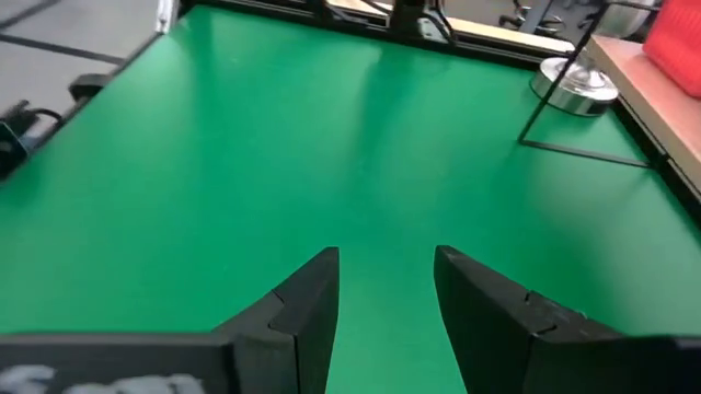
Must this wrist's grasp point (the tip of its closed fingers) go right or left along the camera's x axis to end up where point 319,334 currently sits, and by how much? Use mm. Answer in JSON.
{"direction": "left", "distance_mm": 17}

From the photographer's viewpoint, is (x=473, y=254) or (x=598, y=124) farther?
(x=598, y=124)

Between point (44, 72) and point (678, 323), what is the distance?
97.81 inches

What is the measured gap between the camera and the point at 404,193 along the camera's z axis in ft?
1.23

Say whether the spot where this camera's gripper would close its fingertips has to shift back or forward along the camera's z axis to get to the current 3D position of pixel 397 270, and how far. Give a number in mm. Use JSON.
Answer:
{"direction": "forward", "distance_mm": 199}

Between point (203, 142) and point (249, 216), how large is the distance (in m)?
0.11

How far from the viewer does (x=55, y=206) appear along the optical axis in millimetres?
295

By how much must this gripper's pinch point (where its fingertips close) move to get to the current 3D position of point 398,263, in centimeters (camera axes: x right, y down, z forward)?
(3.0, 3.6, 20.4)

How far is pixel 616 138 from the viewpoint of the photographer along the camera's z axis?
519 mm

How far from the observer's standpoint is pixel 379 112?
0.47 meters

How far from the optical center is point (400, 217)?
35.0 cm

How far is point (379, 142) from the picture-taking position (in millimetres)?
424

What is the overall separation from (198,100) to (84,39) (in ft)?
7.51

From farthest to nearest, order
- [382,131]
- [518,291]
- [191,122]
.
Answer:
[382,131]
[191,122]
[518,291]

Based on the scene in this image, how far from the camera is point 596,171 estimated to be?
455mm

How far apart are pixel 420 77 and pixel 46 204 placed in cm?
48.3

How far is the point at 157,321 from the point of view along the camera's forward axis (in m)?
0.25

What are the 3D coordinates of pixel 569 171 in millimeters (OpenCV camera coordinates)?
(273, -38, 446)

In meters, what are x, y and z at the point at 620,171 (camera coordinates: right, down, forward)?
(0.354, -0.040, 0.465)

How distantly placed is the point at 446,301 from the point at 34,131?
1.380 ft

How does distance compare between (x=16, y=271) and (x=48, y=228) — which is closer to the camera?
(x=16, y=271)

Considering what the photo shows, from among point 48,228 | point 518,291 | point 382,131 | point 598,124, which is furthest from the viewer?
point 598,124

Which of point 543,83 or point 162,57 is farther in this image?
point 543,83

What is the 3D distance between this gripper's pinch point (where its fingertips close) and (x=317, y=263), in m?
0.03

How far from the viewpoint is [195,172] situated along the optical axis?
1.131 feet

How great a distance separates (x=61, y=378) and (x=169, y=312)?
246 millimetres

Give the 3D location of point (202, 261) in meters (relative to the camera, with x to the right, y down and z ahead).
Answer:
(-0.120, 0.048, 0.284)
